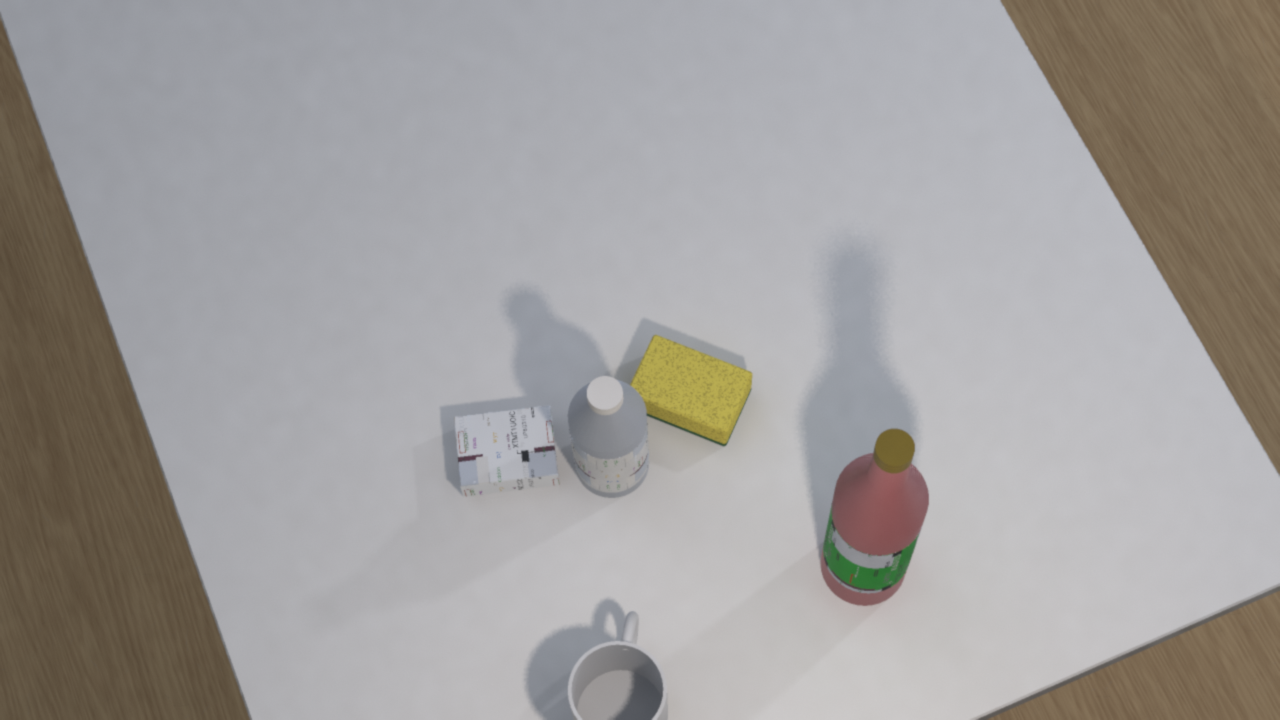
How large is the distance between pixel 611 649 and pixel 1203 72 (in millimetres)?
1513

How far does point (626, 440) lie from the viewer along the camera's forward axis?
5.596ft

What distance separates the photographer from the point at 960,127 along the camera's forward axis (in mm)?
1956

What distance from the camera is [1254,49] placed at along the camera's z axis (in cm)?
280.7

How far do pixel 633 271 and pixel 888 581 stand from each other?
39.7 centimetres

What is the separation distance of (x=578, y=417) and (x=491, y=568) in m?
0.183

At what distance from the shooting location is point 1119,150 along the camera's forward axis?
2.750 meters

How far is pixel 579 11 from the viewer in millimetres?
2017

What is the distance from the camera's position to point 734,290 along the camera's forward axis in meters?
1.895

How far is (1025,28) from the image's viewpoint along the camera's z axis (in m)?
2.828

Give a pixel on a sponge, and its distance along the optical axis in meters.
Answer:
(691, 389), 1.815 meters

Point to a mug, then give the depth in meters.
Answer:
(619, 681), 1.749 meters

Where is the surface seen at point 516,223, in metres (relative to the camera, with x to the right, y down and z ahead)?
(-0.118, -0.131, 1.927)

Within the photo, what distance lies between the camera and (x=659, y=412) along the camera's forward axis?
5.985ft

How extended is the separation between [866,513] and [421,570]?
43.3 cm

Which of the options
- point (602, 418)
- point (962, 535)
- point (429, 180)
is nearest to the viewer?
point (602, 418)

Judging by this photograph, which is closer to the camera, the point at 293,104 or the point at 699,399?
the point at 699,399

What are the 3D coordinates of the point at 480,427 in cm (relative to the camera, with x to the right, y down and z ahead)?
(-14.4, 6.1, 181.6)

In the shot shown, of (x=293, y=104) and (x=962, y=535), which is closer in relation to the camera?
(x=962, y=535)
